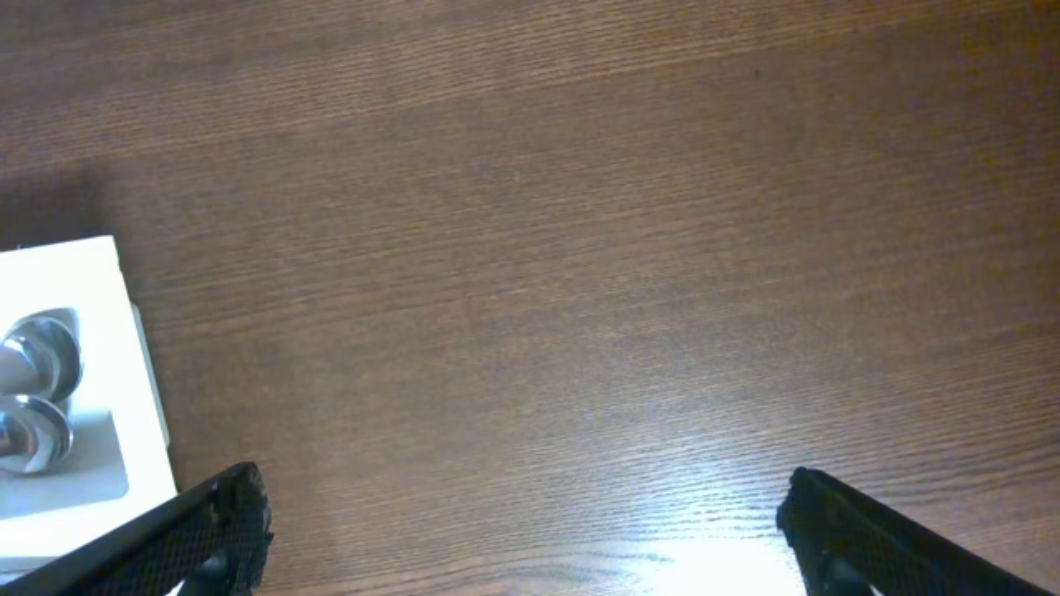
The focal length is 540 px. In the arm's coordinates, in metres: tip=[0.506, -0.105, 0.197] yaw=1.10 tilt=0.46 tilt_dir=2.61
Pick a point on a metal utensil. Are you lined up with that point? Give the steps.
Metal utensil: pixel (35, 424)
Going straight down, the gripper lands at: (515, 370)
Error right in the picture ≈ -0.224 m
Error up in the picture ≈ -0.022 m
Picture right, in the arm's axes = (cos(yaw), sin(yaw)) = (cos(1.10), sin(1.10)) = (0.454, 0.891)
Picture up, in the arm's axes = (-sin(yaw), cos(yaw)) = (-0.891, 0.454)
Move = error right × picture right + error up × picture up = -0.224 × (0.454, 0.891) + (-0.022) × (-0.891, 0.454) = (-0.082, -0.210) m
Goal = tip + move = (0.506, -0.105) + (-0.082, -0.210) = (0.424, -0.315) m
Distance to move = √((-0.082)² + (-0.210)²) = 0.225 m
Lined up (within 0.02 m)? 0.225 ≥ 0.02, so no
